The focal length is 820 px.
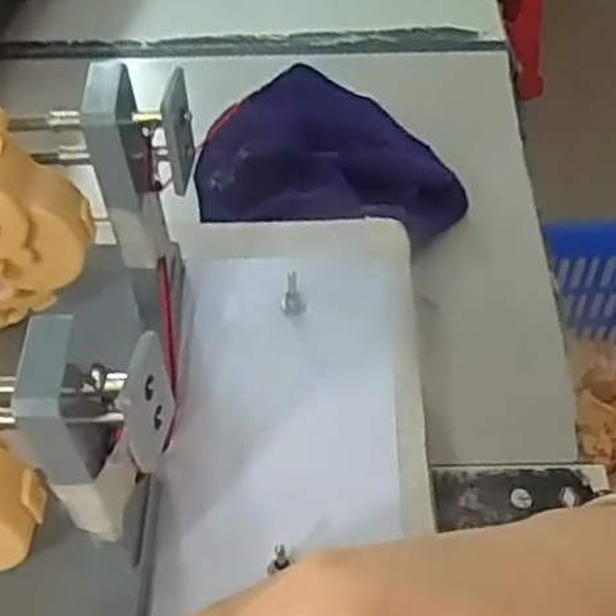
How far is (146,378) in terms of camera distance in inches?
7.22

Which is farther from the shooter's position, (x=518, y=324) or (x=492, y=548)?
(x=518, y=324)

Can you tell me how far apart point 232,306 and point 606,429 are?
0.800 meters

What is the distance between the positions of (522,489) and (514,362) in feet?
0.225

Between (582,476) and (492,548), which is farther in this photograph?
(582,476)

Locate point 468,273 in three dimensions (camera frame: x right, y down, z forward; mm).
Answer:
(78, -14, 402)

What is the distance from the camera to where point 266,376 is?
0.917ft

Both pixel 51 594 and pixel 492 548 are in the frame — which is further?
pixel 51 594

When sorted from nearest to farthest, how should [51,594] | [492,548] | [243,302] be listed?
1. [492,548]
2. [51,594]
3. [243,302]

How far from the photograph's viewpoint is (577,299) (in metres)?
1.060

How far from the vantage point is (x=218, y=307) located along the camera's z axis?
302 millimetres

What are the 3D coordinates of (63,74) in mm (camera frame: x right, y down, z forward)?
(-149, -138, 550)

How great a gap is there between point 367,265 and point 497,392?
0.311ft

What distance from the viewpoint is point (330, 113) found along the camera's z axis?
1.546 feet

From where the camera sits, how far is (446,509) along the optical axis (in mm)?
318

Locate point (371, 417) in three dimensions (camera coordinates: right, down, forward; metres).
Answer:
(0.021, 0.036, 0.266)

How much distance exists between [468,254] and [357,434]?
17.6cm

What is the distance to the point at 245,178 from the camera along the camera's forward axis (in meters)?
0.422

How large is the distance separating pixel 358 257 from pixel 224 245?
0.051m

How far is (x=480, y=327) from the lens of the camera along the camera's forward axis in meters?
0.379

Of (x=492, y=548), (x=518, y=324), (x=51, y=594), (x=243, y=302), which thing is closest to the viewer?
(x=492, y=548)

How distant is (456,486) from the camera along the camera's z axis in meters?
0.323

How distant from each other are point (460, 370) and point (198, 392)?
138 mm
